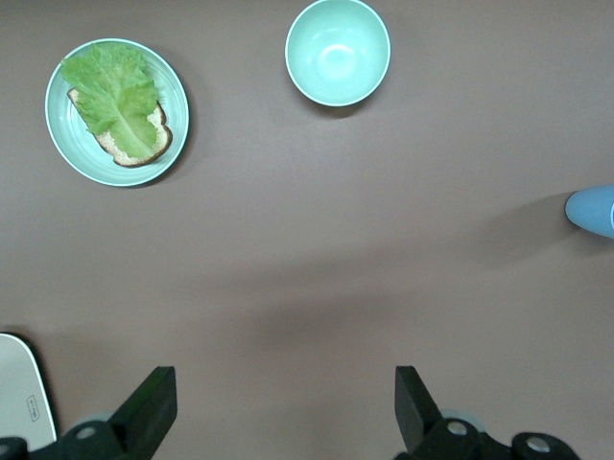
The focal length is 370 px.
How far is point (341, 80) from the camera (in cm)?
52.6
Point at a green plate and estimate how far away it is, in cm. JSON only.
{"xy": [78, 146], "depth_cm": 53.8}
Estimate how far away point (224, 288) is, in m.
0.576
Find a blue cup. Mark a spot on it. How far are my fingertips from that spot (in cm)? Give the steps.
Where the fingertips would meet: pixel (286, 374), depth ≈ 16.4 cm
Blue cup: pixel (589, 208), depth ≈ 49.9 cm
Ahead = object depth - fingertip depth = 49.9 - 16.4 = 33.5 cm
Right of the fingertips ≈ 38.9 cm
Down from the fingertips ≈ -9.7 cm
Distance = √(ahead² + right² + down²) = √(33.5² + 38.9² + (-9.7)²) = 52.2 cm
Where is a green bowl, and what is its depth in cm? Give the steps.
Pixel: (338, 42)
Edge pixels: (285, 53), (389, 53)
Apparent span = 389 - 285 = 104 px
Physical span ≈ 13.7 cm
Depth = focal length · physical span / apparent span = 370 · 13.7 / 104 = 48.7 cm
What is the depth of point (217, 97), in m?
0.537
